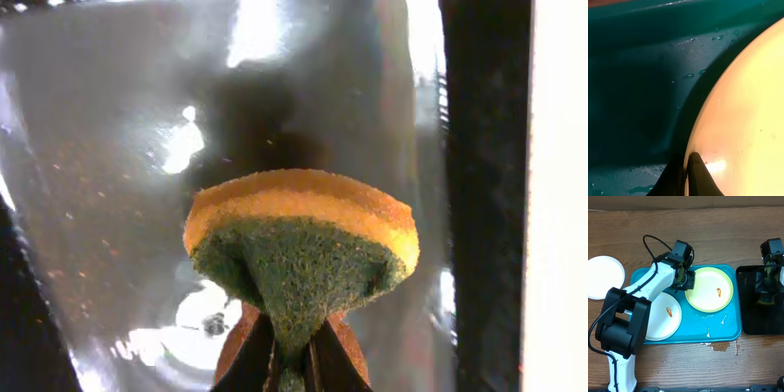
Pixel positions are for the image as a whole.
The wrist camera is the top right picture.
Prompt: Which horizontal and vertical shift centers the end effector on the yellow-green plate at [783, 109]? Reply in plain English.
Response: You point straight at the yellow-green plate at [783, 109] after moving 5.8 cm right and 2.1 cm up.

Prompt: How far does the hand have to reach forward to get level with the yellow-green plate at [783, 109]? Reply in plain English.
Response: The approach depth from the fingertips to the yellow-green plate at [783, 109] is about 1.9 cm.

